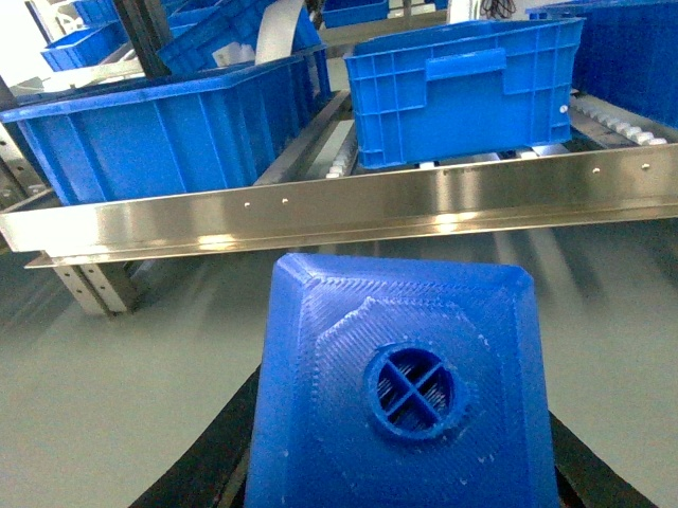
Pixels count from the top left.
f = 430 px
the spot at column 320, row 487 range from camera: 60 mm
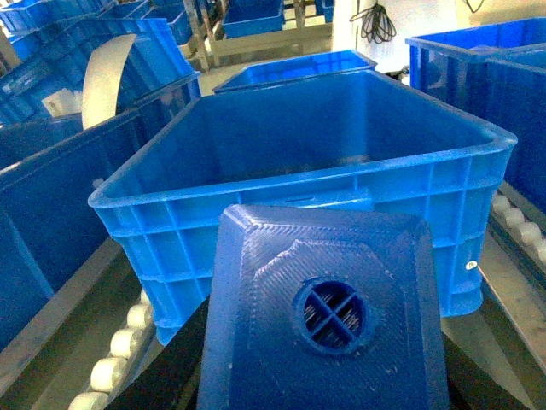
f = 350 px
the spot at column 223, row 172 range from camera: 662 mm
